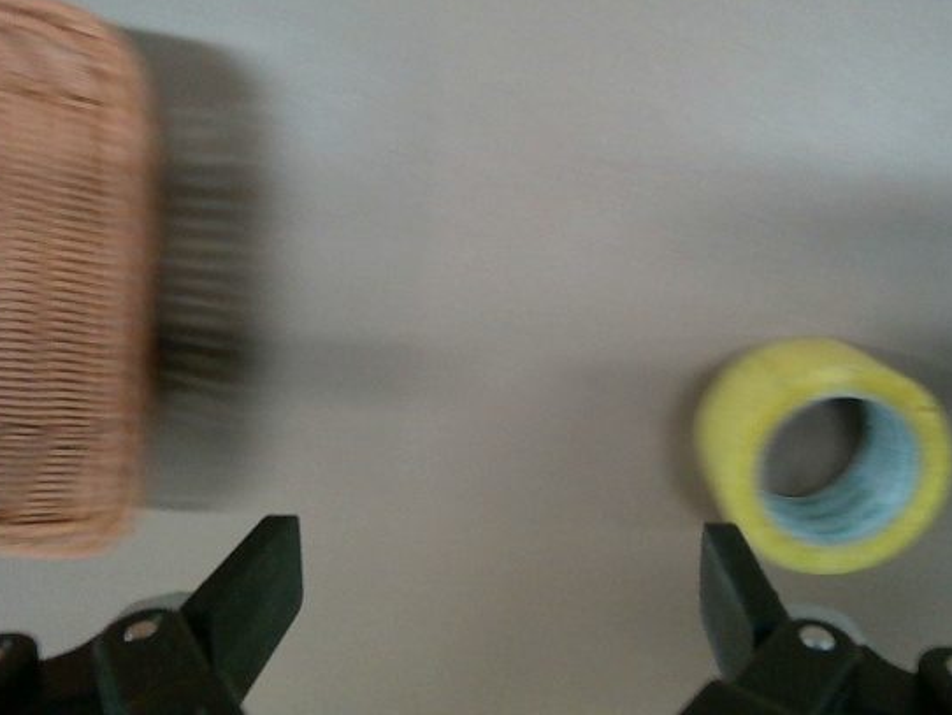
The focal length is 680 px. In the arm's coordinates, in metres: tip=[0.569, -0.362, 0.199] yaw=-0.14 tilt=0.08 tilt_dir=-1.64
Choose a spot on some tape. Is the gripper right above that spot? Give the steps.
Tape: pixel (877, 508)
Where the gripper would land: (523, 356)
Error right in the image ≈ 0.173 m
Error up in the image ≈ -0.069 m
Image right, in the arm's axes = (cos(yaw), sin(yaw)) = (cos(-0.14), sin(-0.14)) = (0.990, -0.140)
Image up, in the arm's axes = (-sin(yaw), cos(yaw)) = (0.140, 0.990)
Move = error right * image right + error up * image up = 0.173 * (0.990, -0.140) + (-0.069) * (0.140, 0.990) = (0.162, -0.093) m
Goal = tip + move = (0.569, -0.362) + (0.162, -0.093) = (0.731, -0.455) m
Distance to move = sqrt(0.162^2 + (-0.093)^2) = 0.187 m
Lined up (within 0.02 m)? 0.187 >= 0.02, so no
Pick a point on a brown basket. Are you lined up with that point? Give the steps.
Brown basket: pixel (65, 130)
Where the gripper would land: (523, 356)
Error right in the image ≈ -0.220 m
Error up in the image ≈ 0.119 m
Image right, in the arm's axes = (cos(yaw), sin(yaw)) = (cos(-0.14), sin(-0.14)) = (0.990, -0.140)
Image up, in the arm's axes = (-sin(yaw), cos(yaw)) = (0.140, 0.990)
Move = error right * image right + error up * image up = -0.220 * (0.990, -0.140) + 0.119 * (0.140, 0.990) = (-0.201, 0.149) m
Goal = tip + move = (0.569, -0.362) + (-0.201, 0.149) = (0.368, -0.213) m
Distance to move = sqrt((-0.201)^2 + 0.149^2) = 0.250 m
Lined up (within 0.02 m)? 0.250 >= 0.02, so no
